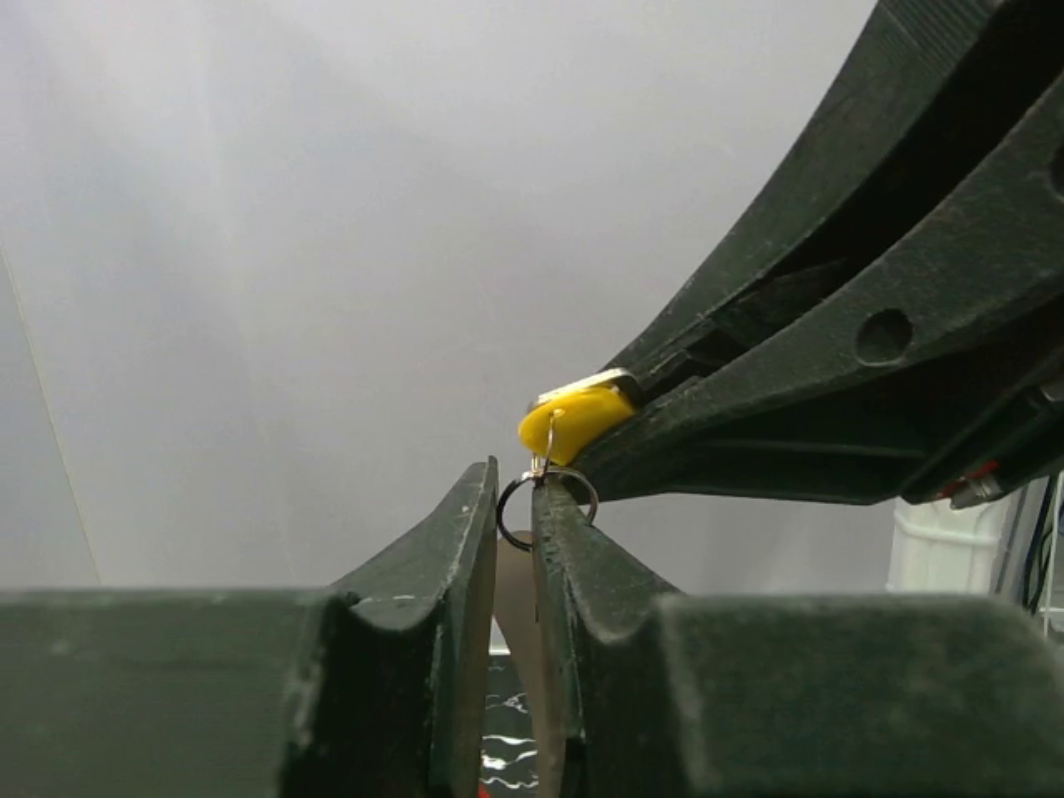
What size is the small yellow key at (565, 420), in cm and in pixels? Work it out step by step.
True size: about 2.6 cm
Endpoints: (529, 448), (629, 374)
Size in pixels = sqrt((629 - 529)^2 + (448 - 374)^2) = 124 px
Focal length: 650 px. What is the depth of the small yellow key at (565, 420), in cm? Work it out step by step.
Depth = focal length * true size / size in pixels = 650 * 2.6 / 124 = 13.6 cm
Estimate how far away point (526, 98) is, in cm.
55.2
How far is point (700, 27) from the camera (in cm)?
52.5
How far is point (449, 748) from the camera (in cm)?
6.7
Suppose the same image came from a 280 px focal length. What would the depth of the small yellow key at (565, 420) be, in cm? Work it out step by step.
Depth = focal length * true size / size in pixels = 280 * 2.6 / 124 = 5.9 cm
